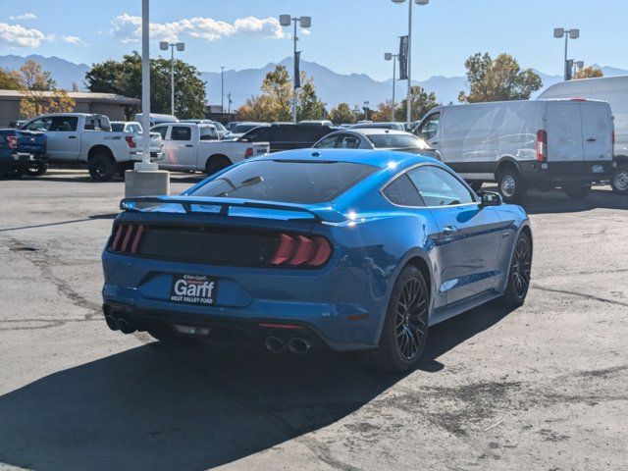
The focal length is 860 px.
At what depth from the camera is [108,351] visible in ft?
20.6

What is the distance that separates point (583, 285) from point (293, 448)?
19.1ft

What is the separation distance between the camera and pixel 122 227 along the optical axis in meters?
5.71

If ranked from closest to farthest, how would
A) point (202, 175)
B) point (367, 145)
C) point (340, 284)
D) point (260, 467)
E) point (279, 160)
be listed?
point (260, 467), point (340, 284), point (279, 160), point (367, 145), point (202, 175)

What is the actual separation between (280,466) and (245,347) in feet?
3.85

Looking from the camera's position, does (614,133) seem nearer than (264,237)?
No

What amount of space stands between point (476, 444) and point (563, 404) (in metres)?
0.96

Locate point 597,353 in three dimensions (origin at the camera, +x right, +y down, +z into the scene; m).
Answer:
(2.13, 0.89, 6.45)

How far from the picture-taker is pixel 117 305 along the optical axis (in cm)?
550

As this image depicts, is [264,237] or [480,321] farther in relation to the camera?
[480,321]

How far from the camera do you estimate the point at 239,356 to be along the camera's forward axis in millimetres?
6199

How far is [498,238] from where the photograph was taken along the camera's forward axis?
7523 mm

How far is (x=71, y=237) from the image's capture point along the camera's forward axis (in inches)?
485

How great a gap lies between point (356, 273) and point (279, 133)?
22.7 metres

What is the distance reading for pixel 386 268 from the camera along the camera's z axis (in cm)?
543

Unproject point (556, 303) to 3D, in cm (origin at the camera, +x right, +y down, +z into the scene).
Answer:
(236, 66, 831)

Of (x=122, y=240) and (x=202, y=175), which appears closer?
(x=122, y=240)

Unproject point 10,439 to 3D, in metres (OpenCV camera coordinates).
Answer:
(-1.58, 1.06, 4.46)

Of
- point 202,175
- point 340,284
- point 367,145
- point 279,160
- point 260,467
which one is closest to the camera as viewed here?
point 260,467

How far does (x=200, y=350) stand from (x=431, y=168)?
2341 mm

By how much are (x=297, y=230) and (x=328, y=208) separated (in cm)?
35

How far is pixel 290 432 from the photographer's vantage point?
4.65m

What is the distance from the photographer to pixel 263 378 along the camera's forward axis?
18.6 ft
